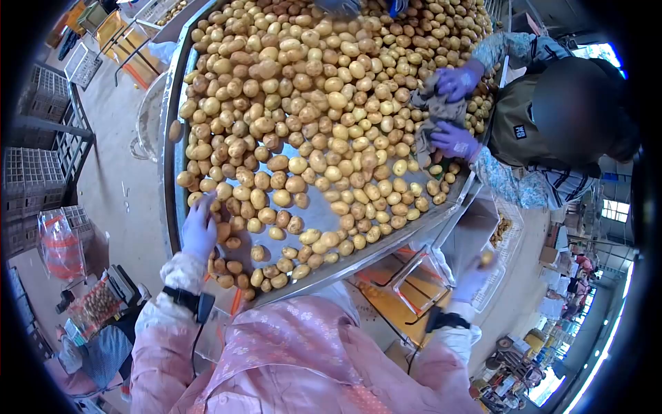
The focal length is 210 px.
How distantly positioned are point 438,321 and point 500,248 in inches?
48.76

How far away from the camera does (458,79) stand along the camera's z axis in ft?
1.246

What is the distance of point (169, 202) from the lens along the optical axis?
43.1 cm

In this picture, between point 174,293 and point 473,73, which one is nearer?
point 174,293

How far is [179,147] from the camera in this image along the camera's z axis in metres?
0.439

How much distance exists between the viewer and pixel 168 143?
1.360 ft

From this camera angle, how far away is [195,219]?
1.252 ft

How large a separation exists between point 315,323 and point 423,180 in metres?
0.496

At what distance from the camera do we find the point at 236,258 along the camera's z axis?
0.547 metres

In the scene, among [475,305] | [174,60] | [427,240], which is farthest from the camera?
[475,305]

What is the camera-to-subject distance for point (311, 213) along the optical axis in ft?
1.858

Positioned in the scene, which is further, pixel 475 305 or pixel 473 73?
pixel 475 305

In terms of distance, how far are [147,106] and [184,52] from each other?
30.1 centimetres

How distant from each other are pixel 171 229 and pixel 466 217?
1.299 meters

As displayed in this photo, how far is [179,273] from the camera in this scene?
0.320 meters

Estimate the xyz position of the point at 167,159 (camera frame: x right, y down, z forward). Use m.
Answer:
(-0.395, -0.110, 0.418)

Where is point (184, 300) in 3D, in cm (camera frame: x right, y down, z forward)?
(-26.2, 18.1, 30.1)

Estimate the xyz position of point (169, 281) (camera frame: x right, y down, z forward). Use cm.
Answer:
(-29.4, 14.8, 30.3)

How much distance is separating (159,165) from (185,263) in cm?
26.7

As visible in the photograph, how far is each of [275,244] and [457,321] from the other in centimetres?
51.5

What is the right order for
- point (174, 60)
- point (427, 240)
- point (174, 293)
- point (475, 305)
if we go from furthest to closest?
point (475, 305) → point (427, 240) → point (174, 60) → point (174, 293)

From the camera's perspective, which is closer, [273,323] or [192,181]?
[273,323]

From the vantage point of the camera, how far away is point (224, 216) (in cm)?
51.7
